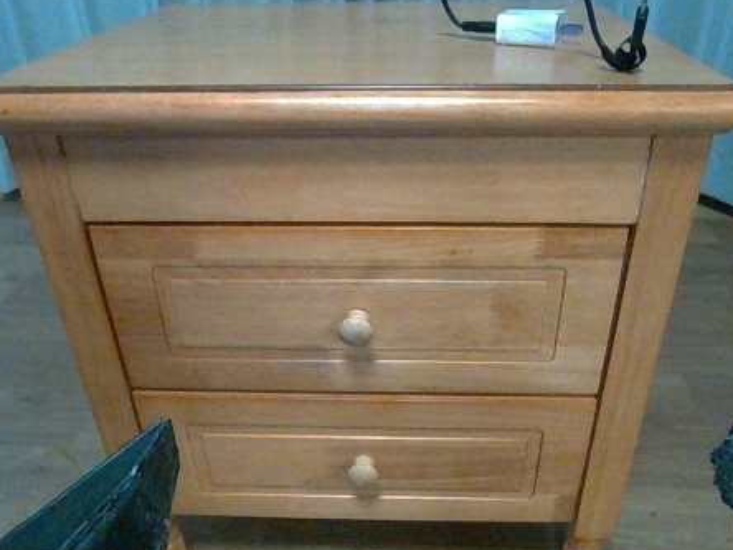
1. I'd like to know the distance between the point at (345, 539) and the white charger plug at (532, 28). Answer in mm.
That's roughly 525 mm.
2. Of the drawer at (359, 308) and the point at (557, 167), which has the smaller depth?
The point at (557, 167) is closer.
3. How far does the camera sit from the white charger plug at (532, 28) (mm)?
The camera is 473 mm from the white charger plug at (532, 28).
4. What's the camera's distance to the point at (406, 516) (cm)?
It's about 57.5 cm away.
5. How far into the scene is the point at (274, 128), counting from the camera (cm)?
It's roughly 39.8 cm from the lens.
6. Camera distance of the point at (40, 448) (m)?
That's 0.822 m.
